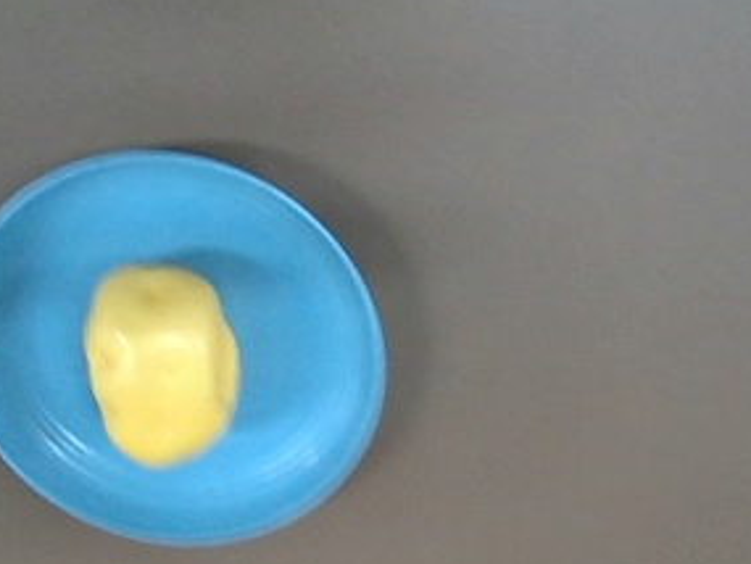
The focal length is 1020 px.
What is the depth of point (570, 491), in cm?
50.9
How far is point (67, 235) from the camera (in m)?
0.459
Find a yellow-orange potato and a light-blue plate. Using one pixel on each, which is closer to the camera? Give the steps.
Yellow-orange potato: pixel (162, 365), depth ~ 43.1 cm
Light-blue plate: pixel (309, 365), depth ~ 47.8 cm
Compare the depths: 43.1 < 47.8
Closer: yellow-orange potato
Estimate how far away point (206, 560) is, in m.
0.534
